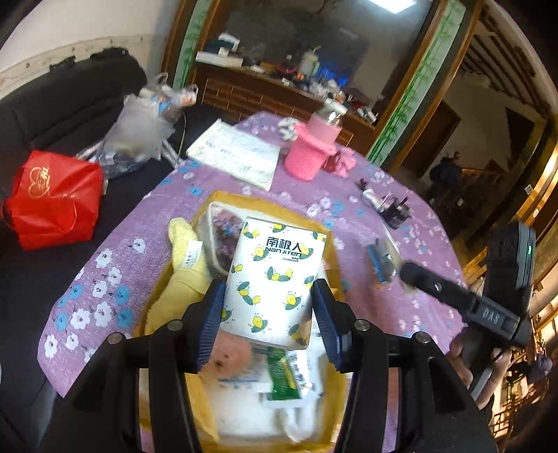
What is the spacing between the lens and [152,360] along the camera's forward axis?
2.16 inches

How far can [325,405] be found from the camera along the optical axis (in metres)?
0.148

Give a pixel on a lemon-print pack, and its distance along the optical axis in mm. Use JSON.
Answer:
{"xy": [274, 279], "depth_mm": 110}

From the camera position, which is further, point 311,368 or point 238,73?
point 238,73

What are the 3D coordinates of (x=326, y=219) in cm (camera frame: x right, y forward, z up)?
(10.8, 39.1, 1.8)

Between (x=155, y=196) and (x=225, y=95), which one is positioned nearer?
(x=155, y=196)

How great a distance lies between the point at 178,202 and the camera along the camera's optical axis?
0.938 feet

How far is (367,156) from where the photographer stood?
4.310 feet

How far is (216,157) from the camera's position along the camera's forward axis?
15.06 inches

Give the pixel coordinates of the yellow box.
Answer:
[327, 240]

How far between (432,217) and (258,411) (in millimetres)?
884

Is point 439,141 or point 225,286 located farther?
point 439,141

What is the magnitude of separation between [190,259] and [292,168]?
0.322 meters

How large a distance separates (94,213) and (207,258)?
588 mm

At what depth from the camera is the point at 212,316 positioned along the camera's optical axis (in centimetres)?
8.7

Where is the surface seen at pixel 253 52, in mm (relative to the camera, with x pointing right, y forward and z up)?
(-95, 1023, 1115)

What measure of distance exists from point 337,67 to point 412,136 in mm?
641

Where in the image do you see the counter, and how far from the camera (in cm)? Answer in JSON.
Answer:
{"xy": [115, 250], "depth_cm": 20.3}

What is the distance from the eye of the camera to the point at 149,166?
2.592 feet

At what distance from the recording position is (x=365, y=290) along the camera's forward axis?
0.307 m
